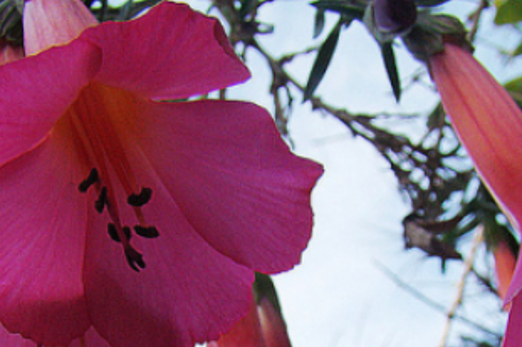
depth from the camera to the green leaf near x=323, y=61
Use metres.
0.174

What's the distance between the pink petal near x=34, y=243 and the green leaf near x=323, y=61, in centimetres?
8.9

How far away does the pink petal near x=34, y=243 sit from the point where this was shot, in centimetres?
10.7

